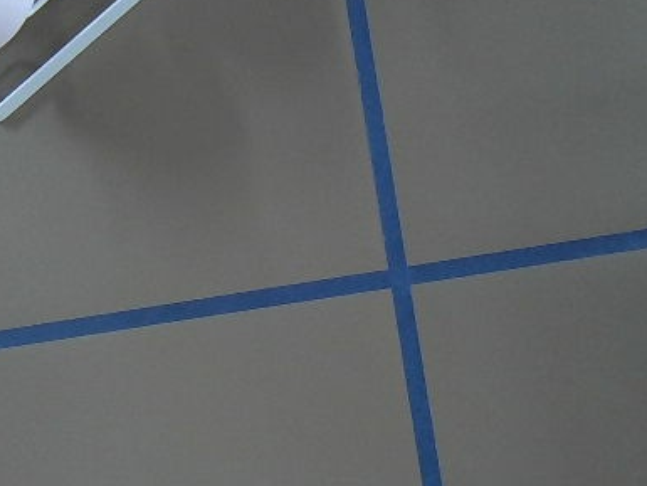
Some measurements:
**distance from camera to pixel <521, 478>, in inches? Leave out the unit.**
15.6

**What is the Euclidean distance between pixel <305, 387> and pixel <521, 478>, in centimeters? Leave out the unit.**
11.9

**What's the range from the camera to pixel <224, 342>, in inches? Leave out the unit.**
16.1

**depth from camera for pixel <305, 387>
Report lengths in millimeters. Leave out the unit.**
405

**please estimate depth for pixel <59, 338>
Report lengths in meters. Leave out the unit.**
0.412

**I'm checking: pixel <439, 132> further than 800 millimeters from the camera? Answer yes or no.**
No.

